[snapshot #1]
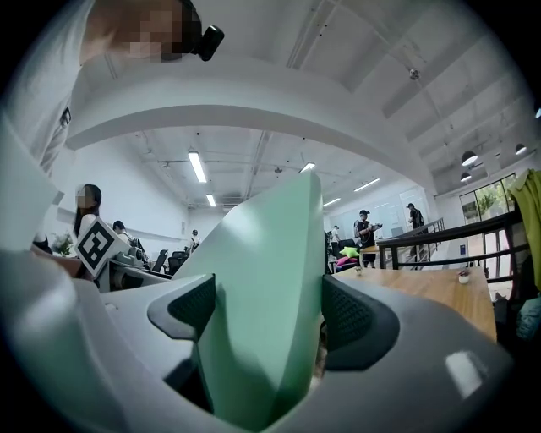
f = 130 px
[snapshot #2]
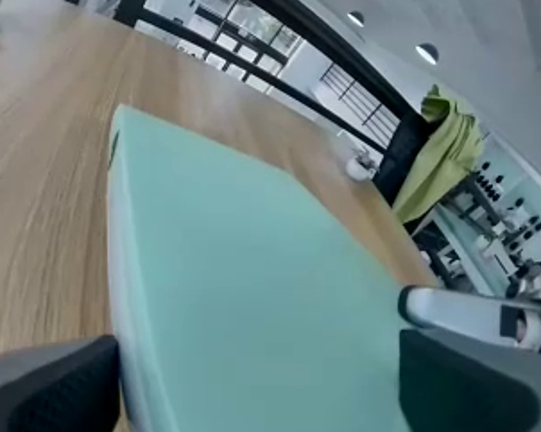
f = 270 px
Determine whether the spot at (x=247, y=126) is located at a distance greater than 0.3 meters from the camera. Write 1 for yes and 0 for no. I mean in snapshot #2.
1

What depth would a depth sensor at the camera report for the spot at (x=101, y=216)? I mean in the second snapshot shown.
0.20 meters

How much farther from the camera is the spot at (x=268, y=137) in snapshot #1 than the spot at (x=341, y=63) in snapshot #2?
1.80 meters

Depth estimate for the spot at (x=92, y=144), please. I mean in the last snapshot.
0.23 meters

